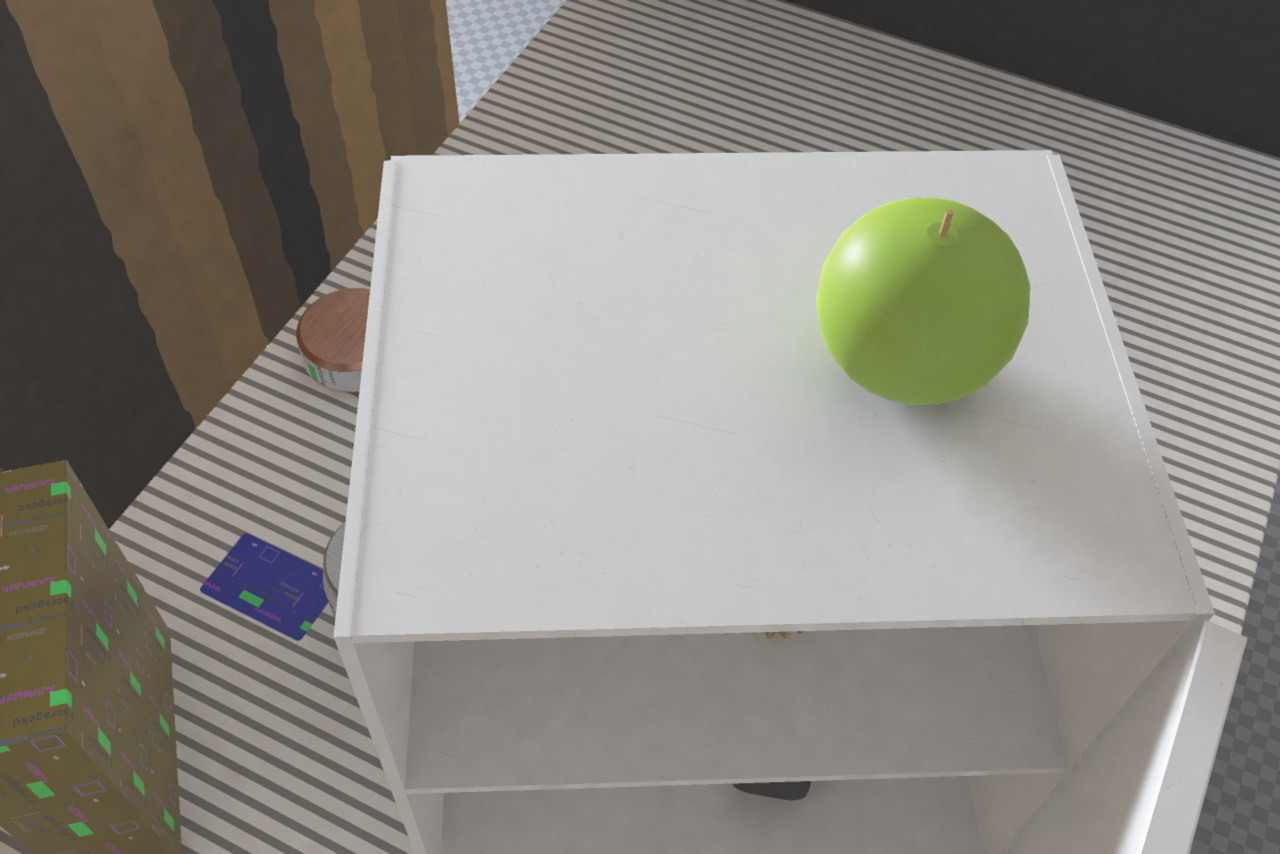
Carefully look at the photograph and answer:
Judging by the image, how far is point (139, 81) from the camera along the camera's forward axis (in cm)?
111.9

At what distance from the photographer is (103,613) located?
2.358 ft

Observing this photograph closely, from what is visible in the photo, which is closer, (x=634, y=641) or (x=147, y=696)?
(x=634, y=641)

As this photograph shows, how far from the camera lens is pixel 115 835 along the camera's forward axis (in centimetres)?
72.6

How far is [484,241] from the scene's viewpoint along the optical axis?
51.2 centimetres

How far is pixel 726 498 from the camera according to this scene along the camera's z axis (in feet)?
1.457

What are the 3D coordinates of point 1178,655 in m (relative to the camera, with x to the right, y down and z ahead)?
(0.186, 0.079, 0.439)

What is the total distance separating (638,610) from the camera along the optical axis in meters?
0.418

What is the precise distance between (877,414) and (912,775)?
0.556ft

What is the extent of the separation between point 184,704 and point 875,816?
463mm

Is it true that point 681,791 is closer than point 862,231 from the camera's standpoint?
No

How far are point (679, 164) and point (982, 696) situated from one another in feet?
0.870

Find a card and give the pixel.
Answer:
[269, 586]

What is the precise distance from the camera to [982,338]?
16.67 inches

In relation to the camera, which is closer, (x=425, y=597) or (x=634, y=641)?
(x=425, y=597)

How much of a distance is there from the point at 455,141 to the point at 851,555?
0.835 metres

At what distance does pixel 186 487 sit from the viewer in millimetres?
946

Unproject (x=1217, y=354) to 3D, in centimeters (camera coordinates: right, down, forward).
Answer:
(47.5, -6.0, 104.8)
